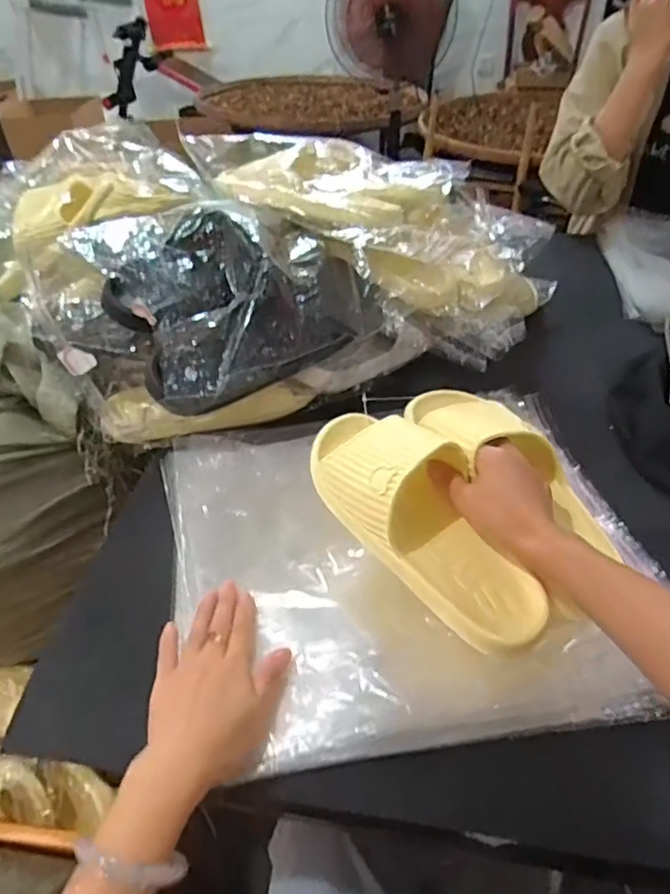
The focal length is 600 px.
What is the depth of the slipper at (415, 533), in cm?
47.4
